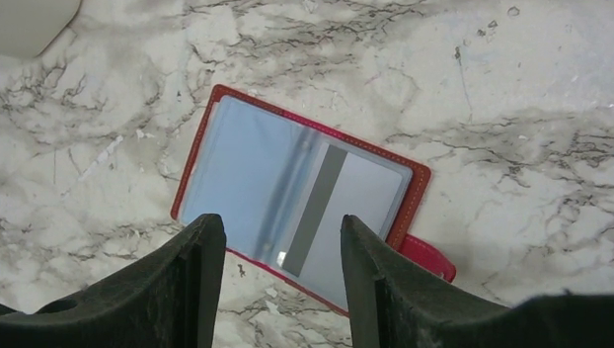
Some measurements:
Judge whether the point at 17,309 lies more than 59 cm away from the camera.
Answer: no
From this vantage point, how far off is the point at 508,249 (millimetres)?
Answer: The point at 508,249 sits about 238 mm away.
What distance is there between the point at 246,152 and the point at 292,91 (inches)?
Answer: Roughly 2.0 in.
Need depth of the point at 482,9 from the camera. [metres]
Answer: Depth: 0.240 m.
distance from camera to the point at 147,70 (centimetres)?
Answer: The depth is 32.3 cm.
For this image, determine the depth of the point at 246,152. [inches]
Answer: Close to 11.0 in.
